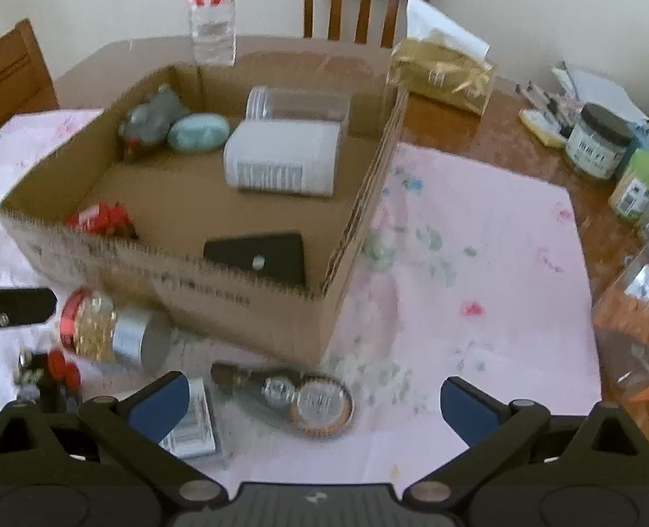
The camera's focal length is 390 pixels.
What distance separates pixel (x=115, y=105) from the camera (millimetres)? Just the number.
303
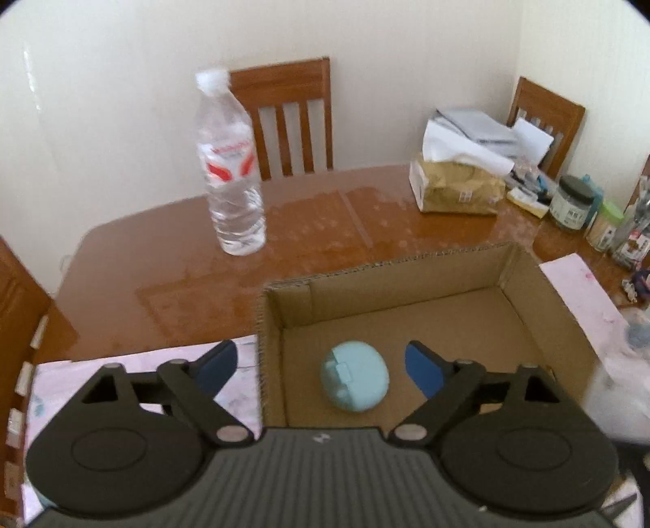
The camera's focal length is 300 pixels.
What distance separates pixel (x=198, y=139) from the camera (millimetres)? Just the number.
264
